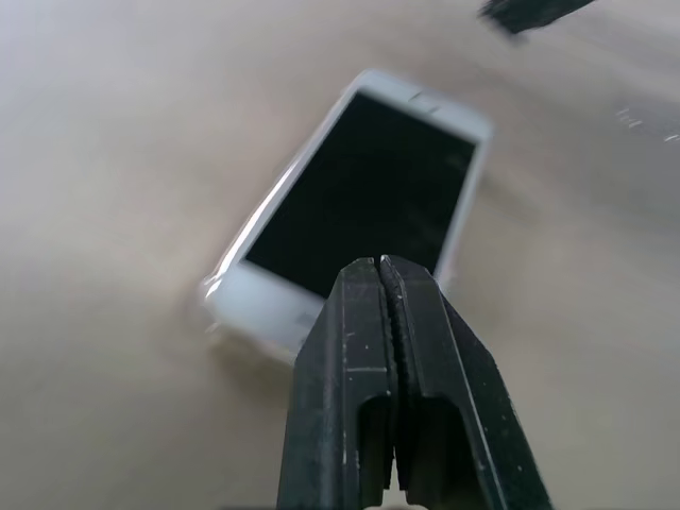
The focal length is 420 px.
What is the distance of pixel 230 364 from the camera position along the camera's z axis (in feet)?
0.334

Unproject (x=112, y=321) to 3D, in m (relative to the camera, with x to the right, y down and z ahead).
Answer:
(-0.055, 0.016, 0.101)

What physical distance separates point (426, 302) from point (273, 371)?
0.050m

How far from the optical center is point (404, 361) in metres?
0.061

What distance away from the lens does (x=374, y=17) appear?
211 millimetres

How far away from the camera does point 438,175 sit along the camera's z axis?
0.460 feet

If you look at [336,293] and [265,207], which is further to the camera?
[265,207]

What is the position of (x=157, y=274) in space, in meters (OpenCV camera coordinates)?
(-0.048, 0.005, 0.110)

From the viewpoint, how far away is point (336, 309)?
0.071 meters

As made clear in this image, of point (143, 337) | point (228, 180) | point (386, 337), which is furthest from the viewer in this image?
point (228, 180)

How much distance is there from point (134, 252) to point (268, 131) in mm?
66

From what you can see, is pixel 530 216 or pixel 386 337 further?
pixel 530 216

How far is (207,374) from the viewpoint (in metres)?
0.099

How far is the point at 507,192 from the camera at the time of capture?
0.161 meters

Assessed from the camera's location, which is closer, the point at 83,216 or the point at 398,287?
the point at 398,287

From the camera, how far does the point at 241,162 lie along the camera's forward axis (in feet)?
0.457

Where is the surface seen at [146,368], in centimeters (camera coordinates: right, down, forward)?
(-4.5, 2.6, 9.7)

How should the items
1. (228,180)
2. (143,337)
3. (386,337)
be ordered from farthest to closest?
(228,180) → (143,337) → (386,337)

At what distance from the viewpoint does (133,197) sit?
0.400 feet

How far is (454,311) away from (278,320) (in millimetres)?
49

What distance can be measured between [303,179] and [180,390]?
0.227 feet
